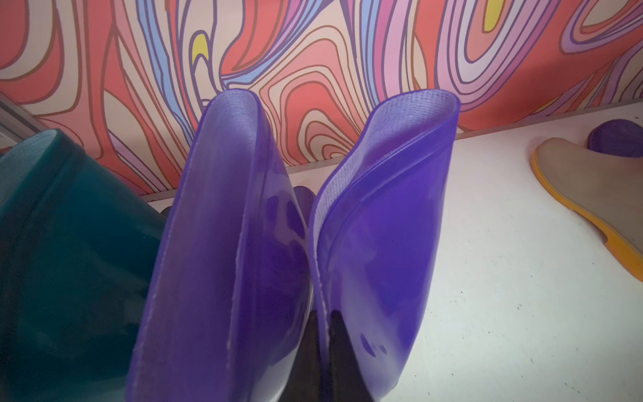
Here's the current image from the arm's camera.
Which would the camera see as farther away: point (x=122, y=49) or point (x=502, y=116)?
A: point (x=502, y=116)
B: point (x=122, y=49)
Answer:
A
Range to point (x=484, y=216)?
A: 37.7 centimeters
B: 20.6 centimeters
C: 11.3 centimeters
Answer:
A
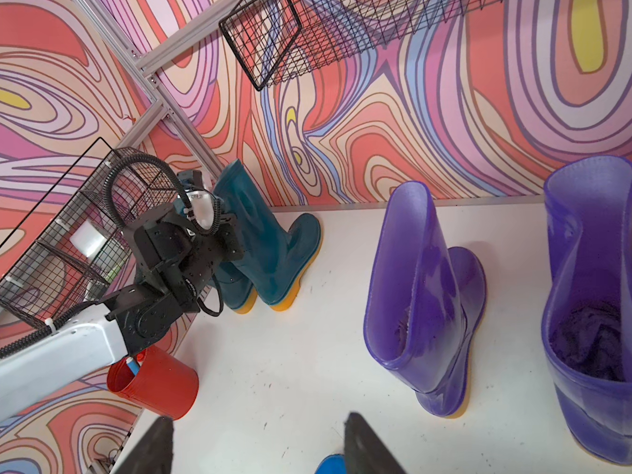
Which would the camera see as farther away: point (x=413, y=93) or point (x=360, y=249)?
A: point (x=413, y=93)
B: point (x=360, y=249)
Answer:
B
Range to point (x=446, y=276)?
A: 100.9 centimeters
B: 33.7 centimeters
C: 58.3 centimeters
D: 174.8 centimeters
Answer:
B
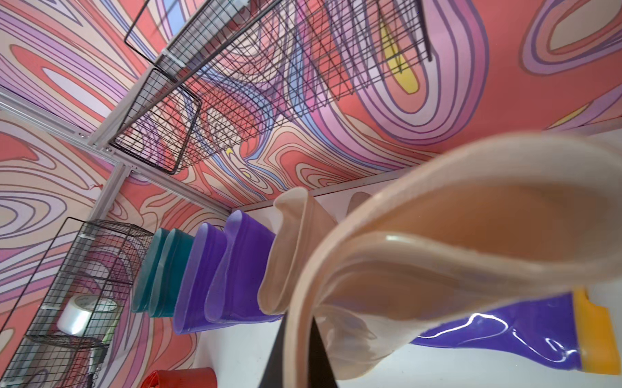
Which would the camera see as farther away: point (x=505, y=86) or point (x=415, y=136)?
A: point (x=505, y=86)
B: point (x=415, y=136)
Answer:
B
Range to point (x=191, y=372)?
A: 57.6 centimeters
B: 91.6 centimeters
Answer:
A
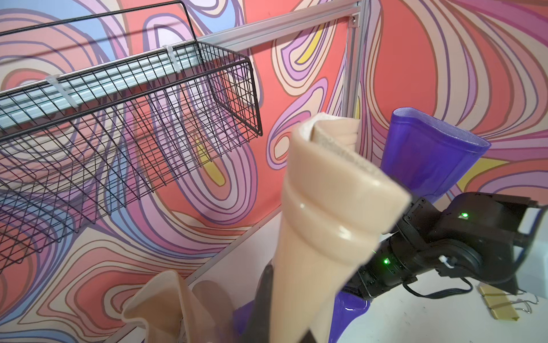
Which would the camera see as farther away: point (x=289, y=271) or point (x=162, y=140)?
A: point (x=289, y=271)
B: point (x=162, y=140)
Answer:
B
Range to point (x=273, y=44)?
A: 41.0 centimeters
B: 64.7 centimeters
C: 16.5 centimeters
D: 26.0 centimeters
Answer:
A
